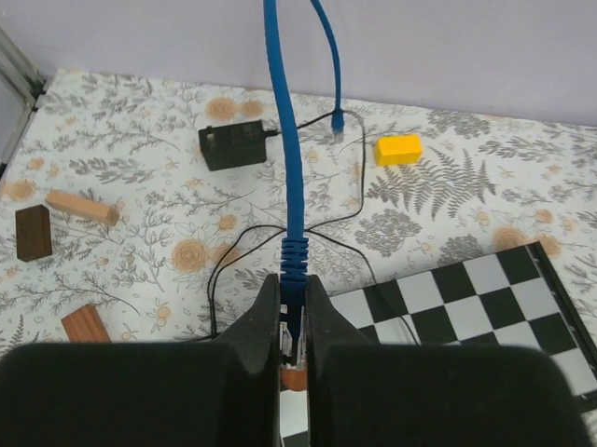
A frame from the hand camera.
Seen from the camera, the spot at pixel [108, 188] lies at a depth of 47.6 centimeters.
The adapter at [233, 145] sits 44.9 centimeters from the camera.
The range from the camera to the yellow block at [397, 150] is 47.0 centimeters.
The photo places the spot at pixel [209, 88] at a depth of 53.8 centimeters.
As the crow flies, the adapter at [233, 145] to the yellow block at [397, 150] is 19.0 centimeters.
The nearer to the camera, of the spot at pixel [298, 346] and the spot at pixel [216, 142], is the spot at pixel [298, 346].
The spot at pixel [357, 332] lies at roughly 8.8 centimeters from the camera.
